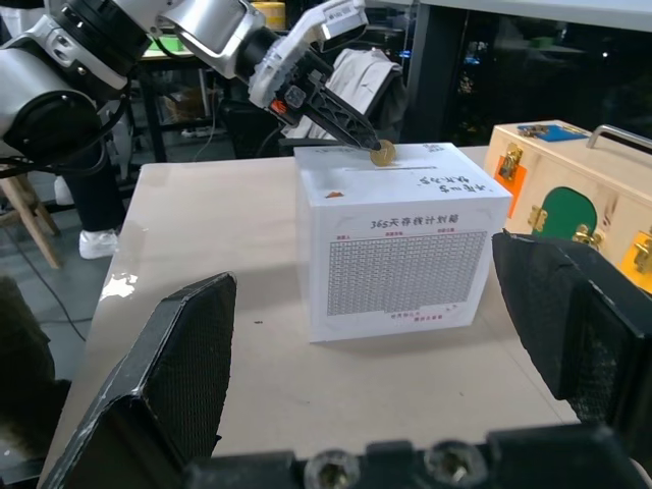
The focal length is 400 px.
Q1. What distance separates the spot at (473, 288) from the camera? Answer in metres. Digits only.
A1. 0.355

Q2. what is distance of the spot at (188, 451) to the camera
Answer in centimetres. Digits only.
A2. 6.8

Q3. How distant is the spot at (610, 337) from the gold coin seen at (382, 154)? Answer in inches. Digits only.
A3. 12.3

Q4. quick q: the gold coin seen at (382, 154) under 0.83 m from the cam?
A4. Yes.

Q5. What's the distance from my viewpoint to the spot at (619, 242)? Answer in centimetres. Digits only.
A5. 39.0

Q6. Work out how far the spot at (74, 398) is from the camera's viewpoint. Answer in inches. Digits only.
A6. 11.9

